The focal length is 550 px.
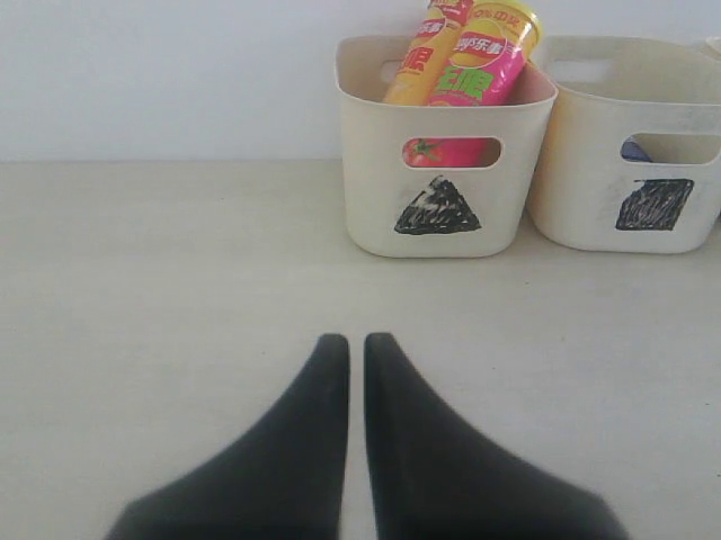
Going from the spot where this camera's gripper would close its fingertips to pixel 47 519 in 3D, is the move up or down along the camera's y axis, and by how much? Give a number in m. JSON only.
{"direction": "down", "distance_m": 0.110}

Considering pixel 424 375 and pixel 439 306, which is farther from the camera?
pixel 439 306

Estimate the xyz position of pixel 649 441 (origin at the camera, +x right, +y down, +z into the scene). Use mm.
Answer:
(174, 118, 335)

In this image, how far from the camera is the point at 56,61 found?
0.604 meters

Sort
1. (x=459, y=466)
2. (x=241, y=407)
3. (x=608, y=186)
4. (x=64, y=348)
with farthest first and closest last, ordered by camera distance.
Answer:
1. (x=608, y=186)
2. (x=64, y=348)
3. (x=241, y=407)
4. (x=459, y=466)

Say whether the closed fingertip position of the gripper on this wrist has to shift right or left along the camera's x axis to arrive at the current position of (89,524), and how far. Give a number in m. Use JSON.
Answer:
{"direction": "left", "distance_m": 0.139}

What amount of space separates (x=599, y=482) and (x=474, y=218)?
221mm

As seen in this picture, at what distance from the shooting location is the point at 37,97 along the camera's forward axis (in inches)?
24.50

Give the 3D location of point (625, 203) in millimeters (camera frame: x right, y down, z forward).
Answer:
(226, -35, 471)

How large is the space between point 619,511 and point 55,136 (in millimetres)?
657

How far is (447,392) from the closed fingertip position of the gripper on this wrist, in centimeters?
26.1

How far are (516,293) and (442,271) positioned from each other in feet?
0.212

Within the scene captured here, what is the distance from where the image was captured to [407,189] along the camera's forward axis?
446 mm

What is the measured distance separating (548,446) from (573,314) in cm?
13.5

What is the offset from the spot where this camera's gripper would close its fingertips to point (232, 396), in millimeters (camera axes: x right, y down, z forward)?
(-83, 66, 240)

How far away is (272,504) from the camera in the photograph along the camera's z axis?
54mm

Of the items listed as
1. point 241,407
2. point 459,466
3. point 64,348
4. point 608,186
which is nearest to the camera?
point 459,466

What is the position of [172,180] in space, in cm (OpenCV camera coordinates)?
(-20.9, -7.3, 63.0)

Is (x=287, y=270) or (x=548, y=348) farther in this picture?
(x=287, y=270)

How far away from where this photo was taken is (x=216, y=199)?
59.2 centimetres

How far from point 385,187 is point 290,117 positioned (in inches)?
10.09

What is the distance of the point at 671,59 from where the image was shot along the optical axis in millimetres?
593

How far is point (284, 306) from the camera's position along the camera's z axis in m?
0.439

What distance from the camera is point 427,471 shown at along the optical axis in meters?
0.062

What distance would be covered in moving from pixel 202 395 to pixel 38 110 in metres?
0.449

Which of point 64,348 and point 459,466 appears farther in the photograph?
point 64,348

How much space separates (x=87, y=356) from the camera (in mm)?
389
